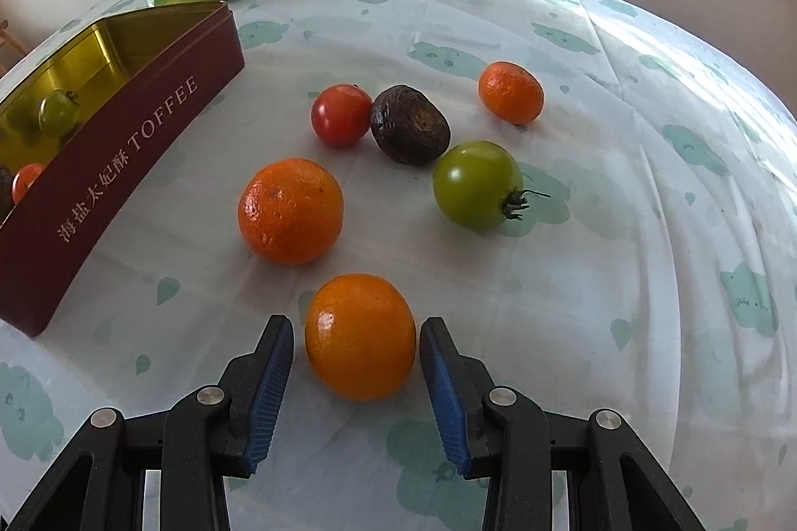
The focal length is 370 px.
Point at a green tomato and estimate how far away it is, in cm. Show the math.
Position in the image: (477, 179)
Edge pixels: (454, 146), (501, 223)
Apparent size = √((501 − 454)² + (223 − 146)²) = 90 px
True size ≈ 3.4 cm
Depth = focal length × true size ÷ apparent size = 370 × 3.4 ÷ 90 = 14.0 cm
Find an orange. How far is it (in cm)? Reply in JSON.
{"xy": [360, 328], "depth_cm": 10.0}
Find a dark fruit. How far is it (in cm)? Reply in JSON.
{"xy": [407, 125], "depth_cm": 15.7}
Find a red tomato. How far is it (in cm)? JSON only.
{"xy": [340, 111], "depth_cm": 16.6}
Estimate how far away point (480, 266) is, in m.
0.143
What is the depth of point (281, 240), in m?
0.128
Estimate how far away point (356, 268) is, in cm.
14.5
